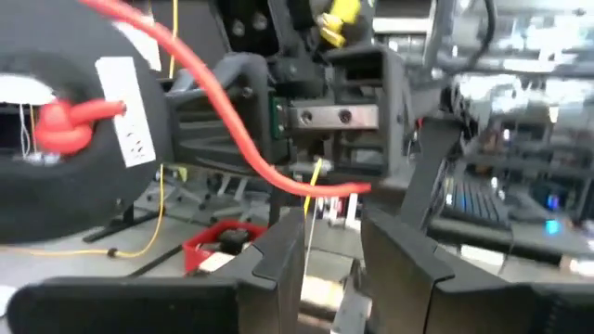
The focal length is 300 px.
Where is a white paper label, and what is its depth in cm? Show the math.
Pixel: (116, 69)
Edges: (112, 57), (141, 163)
Apparent size = sqrt((141 - 112)^2 + (163 - 57)^2) = 110 px
Physical size ≈ 3.3 cm
Depth = focal length * physical size / apparent size = 300 * 3.3 / 110 = 9.0 cm
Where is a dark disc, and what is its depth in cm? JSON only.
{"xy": [62, 199], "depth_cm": 8.2}
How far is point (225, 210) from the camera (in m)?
2.97
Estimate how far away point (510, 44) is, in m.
3.08
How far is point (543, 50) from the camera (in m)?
2.94
